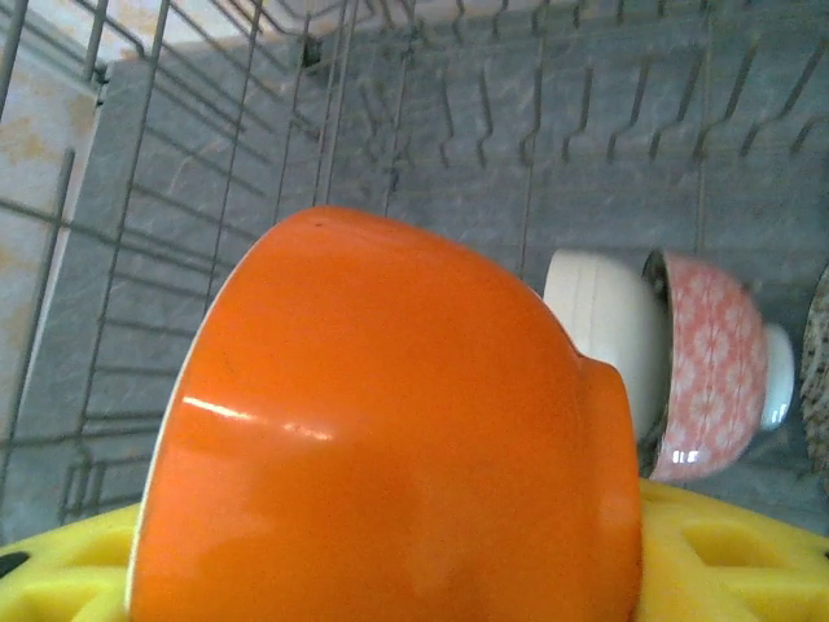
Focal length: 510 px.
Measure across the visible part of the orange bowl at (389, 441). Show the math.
Real size ≈ 6.6 cm
Edge pixels: (166, 414), (628, 414)
Size in pixels = 628 − 166 = 462 px
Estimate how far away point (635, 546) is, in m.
0.065
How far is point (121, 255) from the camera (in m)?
0.538
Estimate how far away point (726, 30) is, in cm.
35.7
